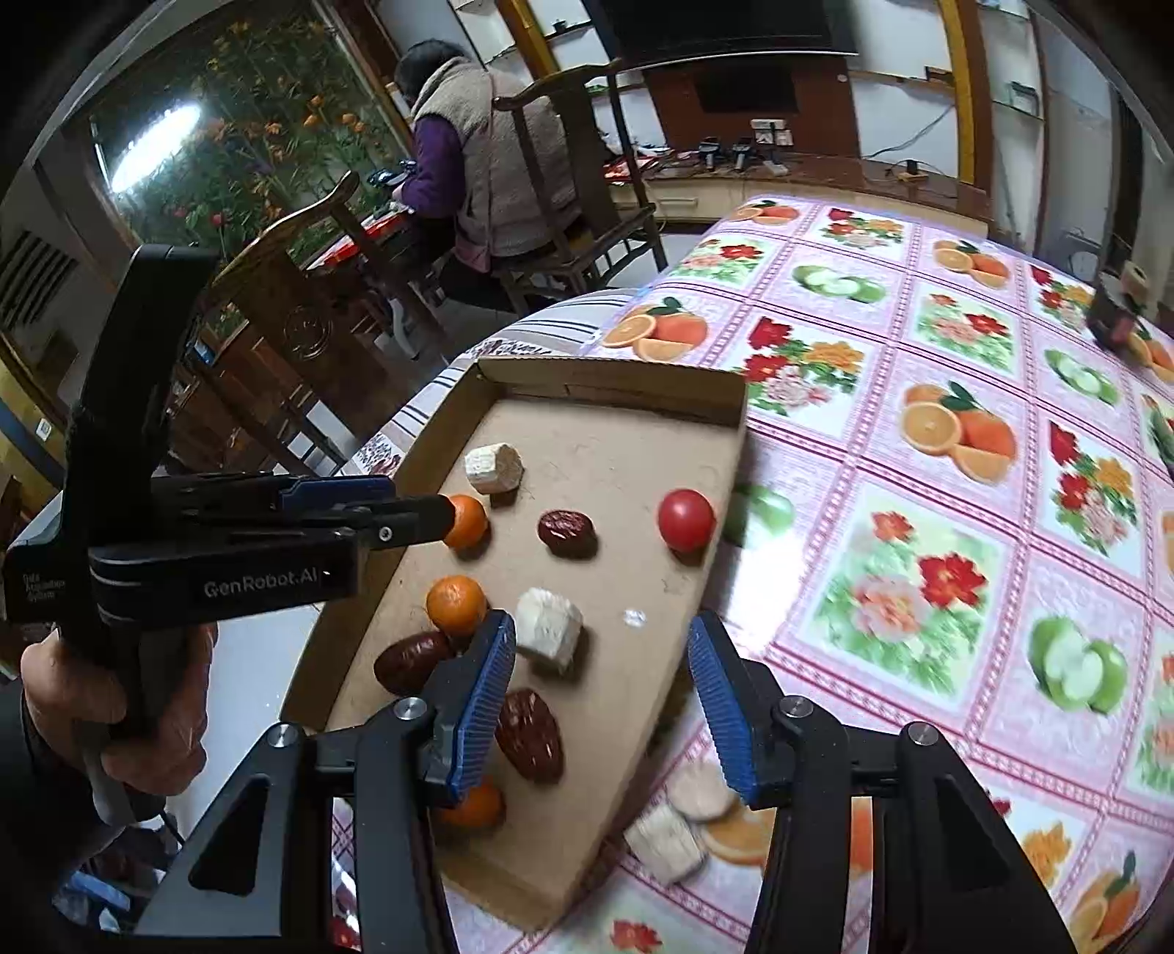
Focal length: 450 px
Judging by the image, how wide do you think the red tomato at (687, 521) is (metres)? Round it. It measures about 0.03 metres.
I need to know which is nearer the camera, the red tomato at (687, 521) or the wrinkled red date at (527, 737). The wrinkled red date, I think.
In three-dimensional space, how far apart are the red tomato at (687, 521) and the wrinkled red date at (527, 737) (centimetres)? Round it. Roughly 13 centimetres.
